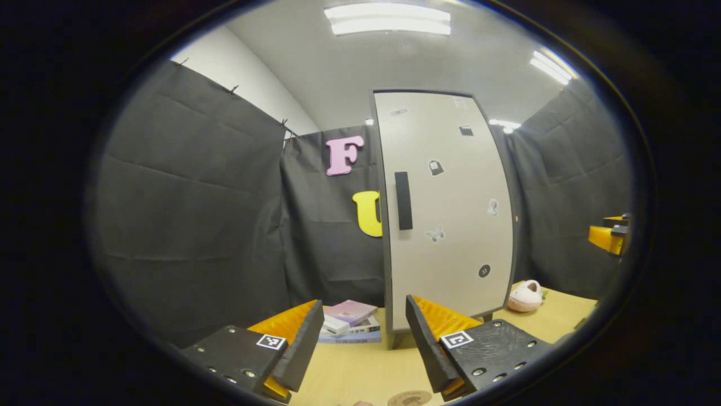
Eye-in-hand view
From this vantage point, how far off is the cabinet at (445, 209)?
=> 43.3 centimetres
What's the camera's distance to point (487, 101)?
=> 181.0 centimetres
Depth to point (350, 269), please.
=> 104.4 centimetres
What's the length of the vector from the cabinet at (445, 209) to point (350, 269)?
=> 80.3 centimetres
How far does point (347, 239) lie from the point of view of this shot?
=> 110.6 centimetres
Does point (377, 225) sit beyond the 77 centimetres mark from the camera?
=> yep
